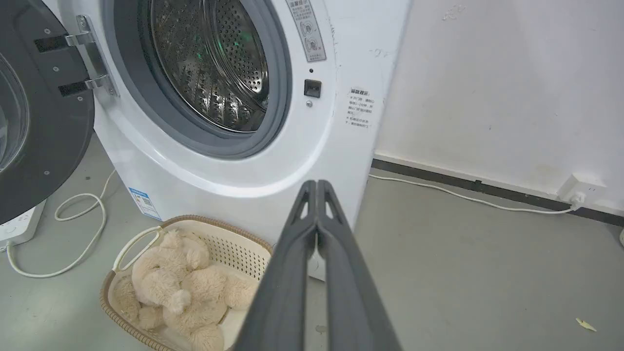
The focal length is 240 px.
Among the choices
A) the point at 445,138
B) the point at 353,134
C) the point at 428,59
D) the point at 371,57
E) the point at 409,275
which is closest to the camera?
the point at 371,57

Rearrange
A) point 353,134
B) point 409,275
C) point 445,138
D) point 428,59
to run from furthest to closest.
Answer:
point 445,138, point 428,59, point 409,275, point 353,134

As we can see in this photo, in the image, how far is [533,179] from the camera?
2.554ft

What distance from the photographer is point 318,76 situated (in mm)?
307

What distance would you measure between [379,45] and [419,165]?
73.2cm

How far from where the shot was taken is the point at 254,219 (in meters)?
0.507

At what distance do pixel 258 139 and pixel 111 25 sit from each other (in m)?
0.294

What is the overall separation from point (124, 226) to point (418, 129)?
992mm

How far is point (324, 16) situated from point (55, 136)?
19.79 inches

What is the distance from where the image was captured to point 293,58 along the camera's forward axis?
12.01 inches

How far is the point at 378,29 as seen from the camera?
9.41 inches

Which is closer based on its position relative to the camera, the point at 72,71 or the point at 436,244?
the point at 72,71

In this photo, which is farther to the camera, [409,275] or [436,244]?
[436,244]

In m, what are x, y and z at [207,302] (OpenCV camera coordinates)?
(-0.200, 0.252, 0.459)

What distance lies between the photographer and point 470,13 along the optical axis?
0.603 metres

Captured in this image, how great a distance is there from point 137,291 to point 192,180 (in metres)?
0.233

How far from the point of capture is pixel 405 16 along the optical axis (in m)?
0.225

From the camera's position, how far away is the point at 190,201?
1.833 feet

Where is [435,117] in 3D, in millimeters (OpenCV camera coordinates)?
(410, -183, 779)

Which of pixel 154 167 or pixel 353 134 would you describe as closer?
pixel 353 134

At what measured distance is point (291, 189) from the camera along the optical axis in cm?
41.4

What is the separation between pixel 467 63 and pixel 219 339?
0.922 m

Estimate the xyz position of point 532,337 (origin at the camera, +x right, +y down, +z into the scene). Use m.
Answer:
(0.506, 0.375, 0.510)
